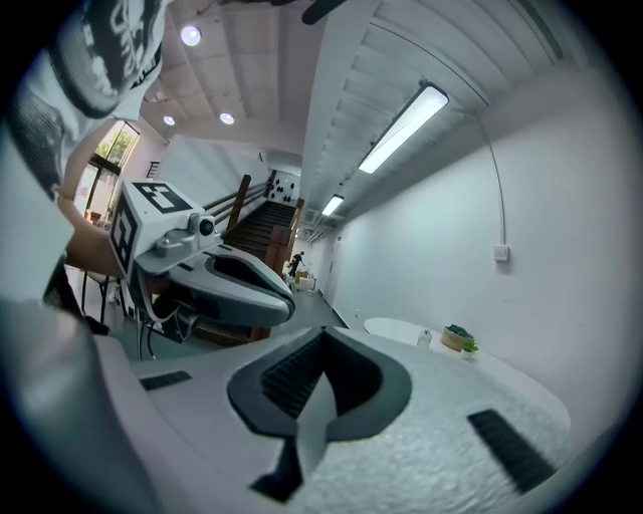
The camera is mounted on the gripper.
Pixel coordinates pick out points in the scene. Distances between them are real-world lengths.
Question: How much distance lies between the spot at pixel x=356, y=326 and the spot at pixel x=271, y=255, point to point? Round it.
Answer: Approximately 189 centimetres.

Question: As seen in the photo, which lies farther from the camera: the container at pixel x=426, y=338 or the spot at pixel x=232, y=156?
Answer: The spot at pixel x=232, y=156.

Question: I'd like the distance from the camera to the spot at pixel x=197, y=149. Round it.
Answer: Approximately 177 centimetres.

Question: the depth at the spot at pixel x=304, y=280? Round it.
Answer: Approximately 533 centimetres.

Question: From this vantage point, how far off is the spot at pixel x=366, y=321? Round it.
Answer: Approximately 99 centimetres.

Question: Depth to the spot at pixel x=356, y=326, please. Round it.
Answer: Approximately 233 centimetres.

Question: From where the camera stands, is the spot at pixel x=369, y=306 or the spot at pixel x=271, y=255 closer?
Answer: The spot at pixel x=271, y=255.

